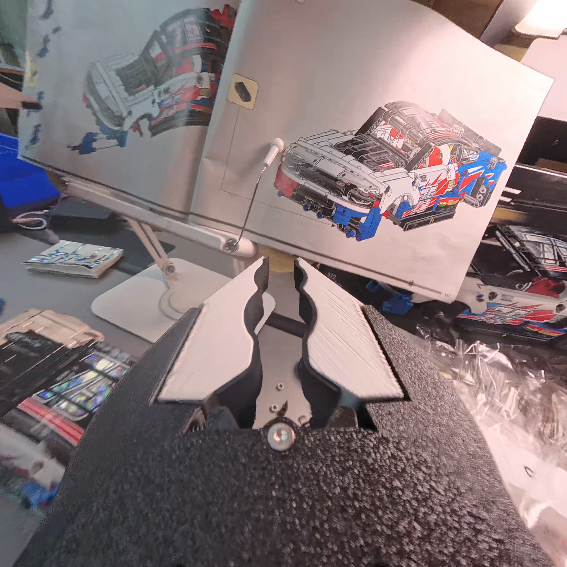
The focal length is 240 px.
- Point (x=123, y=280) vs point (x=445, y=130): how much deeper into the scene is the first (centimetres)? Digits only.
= 19.1
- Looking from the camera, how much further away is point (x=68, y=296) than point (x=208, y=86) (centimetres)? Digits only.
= 14.5
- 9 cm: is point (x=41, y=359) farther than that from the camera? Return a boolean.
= true
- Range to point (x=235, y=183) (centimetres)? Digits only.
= 19.8
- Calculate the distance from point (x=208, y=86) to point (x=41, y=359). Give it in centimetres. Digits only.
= 27.2
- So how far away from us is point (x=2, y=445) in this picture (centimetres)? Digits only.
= 16.4
